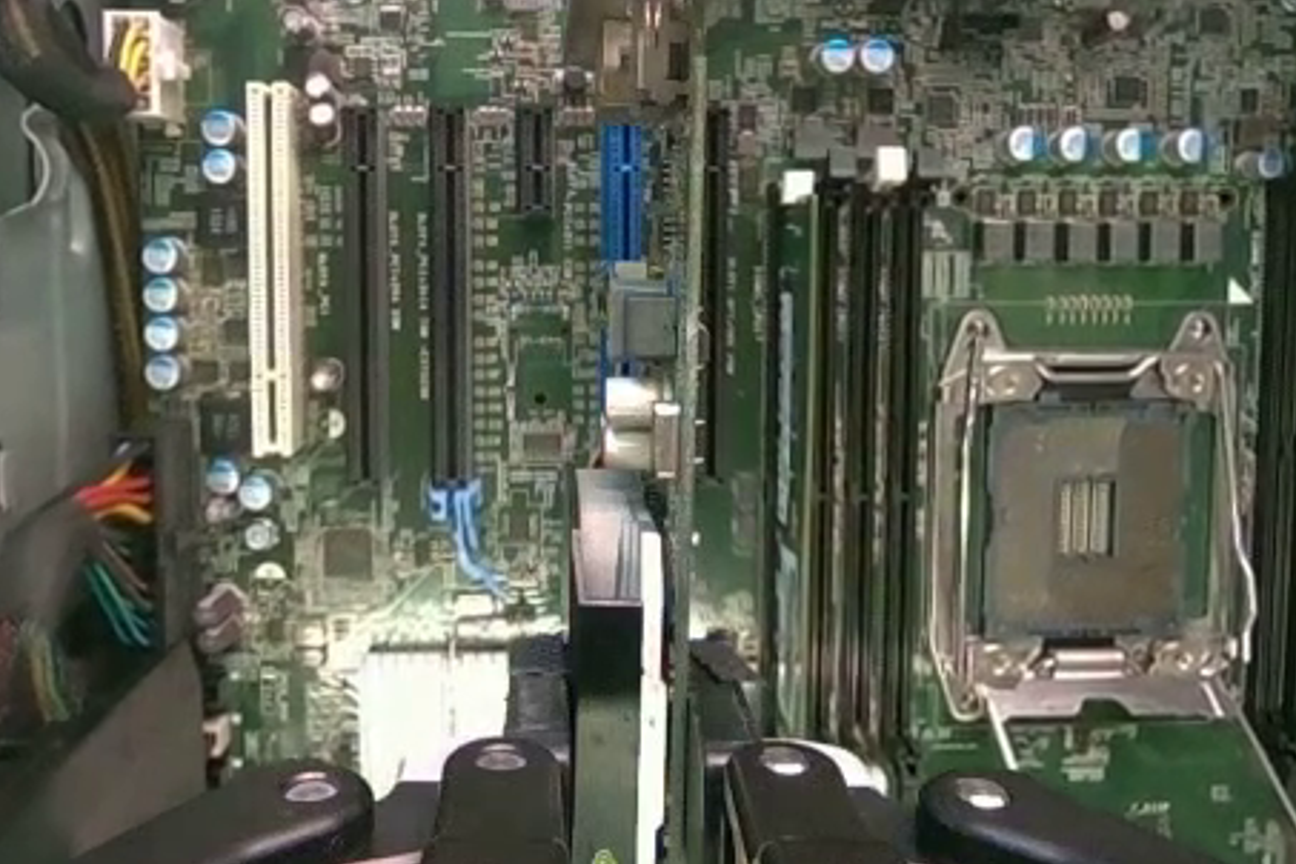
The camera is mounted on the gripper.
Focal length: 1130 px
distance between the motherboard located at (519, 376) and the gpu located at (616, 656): 147 millimetres.
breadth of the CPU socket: 80 millimetres.
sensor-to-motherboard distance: 274 millimetres.
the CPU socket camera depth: 278 millimetres.
